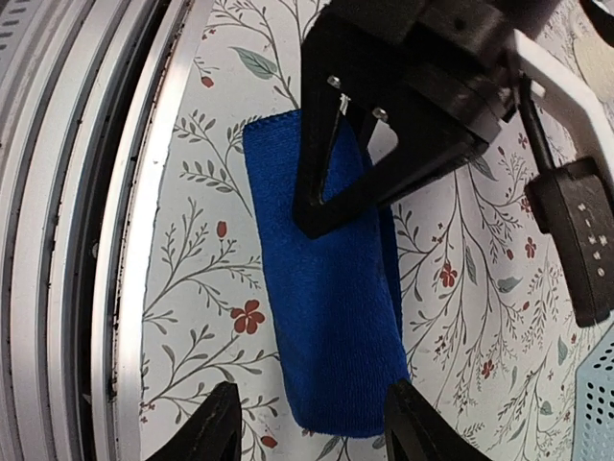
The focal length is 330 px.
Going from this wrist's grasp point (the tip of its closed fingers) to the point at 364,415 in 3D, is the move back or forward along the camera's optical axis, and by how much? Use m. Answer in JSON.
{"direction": "forward", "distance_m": 0.026}

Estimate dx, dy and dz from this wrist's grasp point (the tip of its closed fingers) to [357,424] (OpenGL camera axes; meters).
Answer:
(0.019, -0.030, -0.027)

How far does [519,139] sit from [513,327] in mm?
158

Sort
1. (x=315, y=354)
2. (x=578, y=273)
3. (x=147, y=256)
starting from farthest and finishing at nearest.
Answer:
(x=147, y=256)
(x=315, y=354)
(x=578, y=273)

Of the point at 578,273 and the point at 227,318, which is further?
the point at 227,318

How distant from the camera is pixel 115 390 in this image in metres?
0.166

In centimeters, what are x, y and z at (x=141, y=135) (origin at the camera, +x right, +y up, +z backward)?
(-10.6, 5.8, -18.3)

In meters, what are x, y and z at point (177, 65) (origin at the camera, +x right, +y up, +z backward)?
(-0.082, 0.101, -0.176)

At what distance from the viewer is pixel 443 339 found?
20.0 centimetres

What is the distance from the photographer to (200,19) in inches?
6.88

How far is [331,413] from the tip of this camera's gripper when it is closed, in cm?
4.5

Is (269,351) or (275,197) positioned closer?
(275,197)

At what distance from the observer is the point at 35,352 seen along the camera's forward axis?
0.134 m

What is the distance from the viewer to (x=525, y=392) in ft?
0.723

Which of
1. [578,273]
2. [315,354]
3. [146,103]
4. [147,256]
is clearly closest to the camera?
[578,273]

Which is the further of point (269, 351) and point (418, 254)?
point (418, 254)

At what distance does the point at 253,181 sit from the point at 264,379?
10.8 centimetres

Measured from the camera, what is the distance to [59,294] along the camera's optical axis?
142mm

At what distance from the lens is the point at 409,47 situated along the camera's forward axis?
0.076 meters

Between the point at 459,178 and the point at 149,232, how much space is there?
7.94 inches

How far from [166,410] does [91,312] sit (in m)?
0.073

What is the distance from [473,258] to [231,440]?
19.4cm

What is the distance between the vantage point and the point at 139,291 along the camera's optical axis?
0.511ft

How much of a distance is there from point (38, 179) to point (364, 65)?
182 millimetres

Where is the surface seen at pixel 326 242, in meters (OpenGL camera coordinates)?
(0.007, -0.006, -0.135)

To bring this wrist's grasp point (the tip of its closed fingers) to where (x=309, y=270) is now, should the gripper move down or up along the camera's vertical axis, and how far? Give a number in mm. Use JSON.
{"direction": "up", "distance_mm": 34}

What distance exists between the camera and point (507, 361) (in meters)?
0.215
